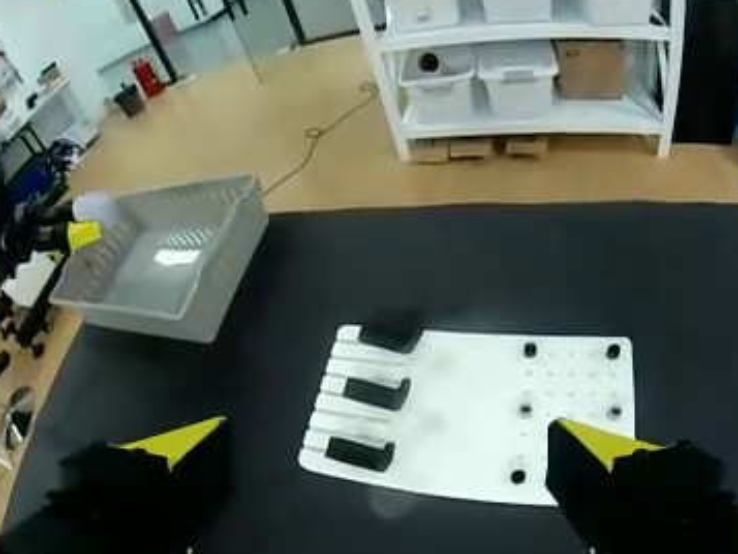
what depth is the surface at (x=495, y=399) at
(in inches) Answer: Estimated at 14.4 inches.
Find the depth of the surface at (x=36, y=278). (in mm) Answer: Roughly 2115 millimeters.
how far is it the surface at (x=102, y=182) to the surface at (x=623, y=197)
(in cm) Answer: 342.4 centimeters or so.
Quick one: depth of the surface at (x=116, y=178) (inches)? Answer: 112.2 inches from the camera.
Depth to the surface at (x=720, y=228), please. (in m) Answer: 0.392 meters or so.
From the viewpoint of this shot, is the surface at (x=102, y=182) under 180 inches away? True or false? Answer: true
